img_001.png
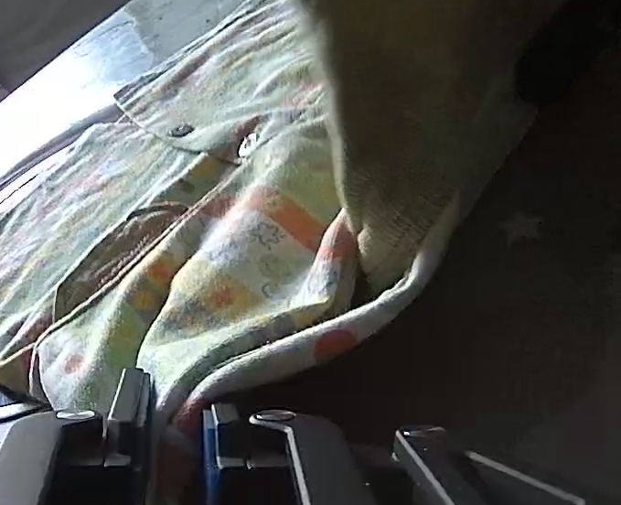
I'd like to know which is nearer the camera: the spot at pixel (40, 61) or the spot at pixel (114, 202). the spot at pixel (114, 202)
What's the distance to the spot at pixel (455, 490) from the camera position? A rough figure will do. 8 cm
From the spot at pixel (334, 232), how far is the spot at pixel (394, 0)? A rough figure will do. 6 cm
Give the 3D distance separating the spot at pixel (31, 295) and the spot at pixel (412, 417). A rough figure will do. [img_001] 20 cm
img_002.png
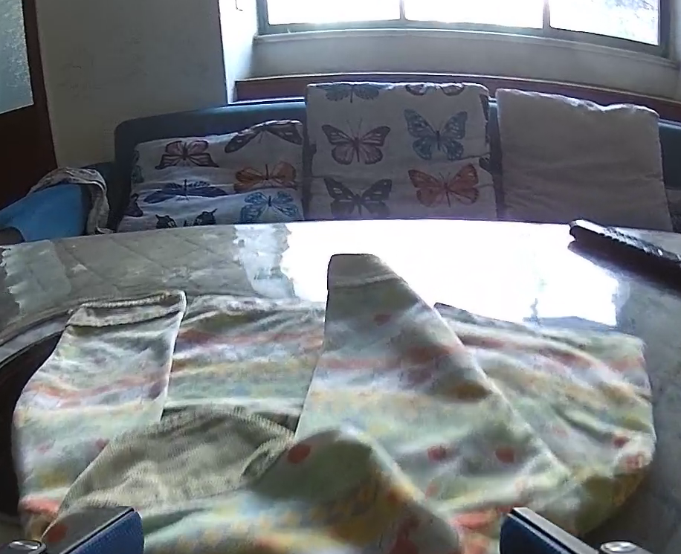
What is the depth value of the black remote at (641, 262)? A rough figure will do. 49 cm
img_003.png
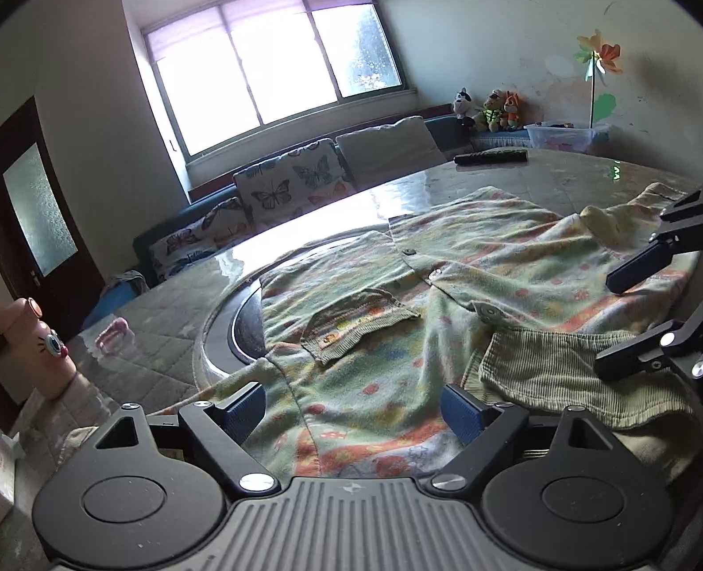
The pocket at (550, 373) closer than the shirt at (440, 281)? yes
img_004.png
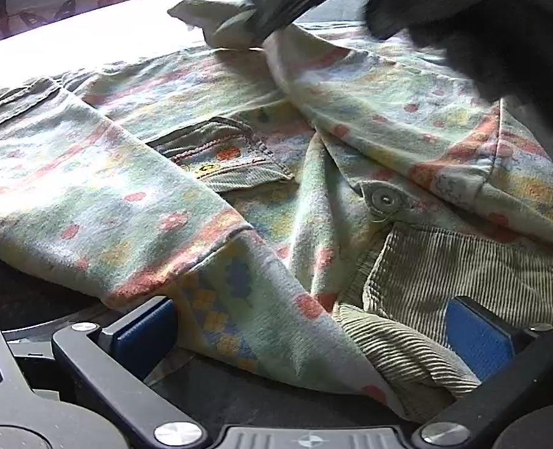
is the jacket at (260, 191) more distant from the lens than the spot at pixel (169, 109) no
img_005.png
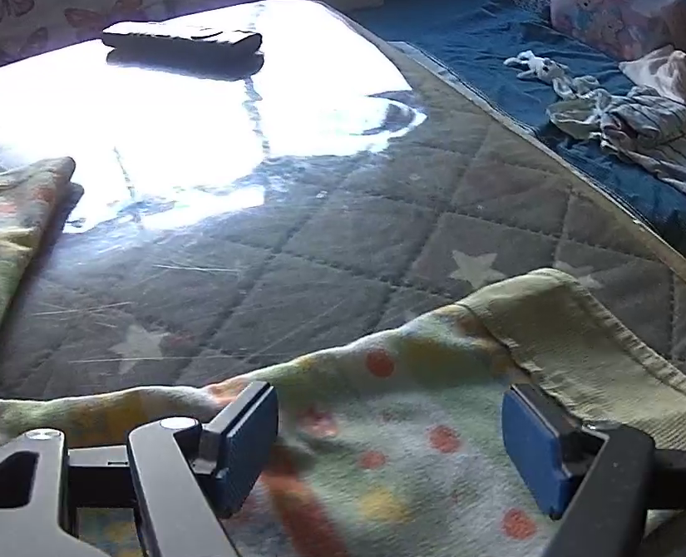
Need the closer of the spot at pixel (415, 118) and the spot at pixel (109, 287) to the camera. the spot at pixel (109, 287)
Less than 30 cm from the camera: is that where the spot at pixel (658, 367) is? yes
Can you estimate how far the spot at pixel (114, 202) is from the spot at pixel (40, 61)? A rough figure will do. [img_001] 163 cm
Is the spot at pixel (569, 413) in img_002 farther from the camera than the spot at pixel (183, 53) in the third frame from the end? no
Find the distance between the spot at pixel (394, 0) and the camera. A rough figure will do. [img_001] 17 cm
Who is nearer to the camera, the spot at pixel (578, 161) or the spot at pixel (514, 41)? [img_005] the spot at pixel (578, 161)
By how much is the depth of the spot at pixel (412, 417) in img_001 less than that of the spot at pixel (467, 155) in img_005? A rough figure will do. 14 cm
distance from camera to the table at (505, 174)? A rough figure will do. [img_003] 50 cm
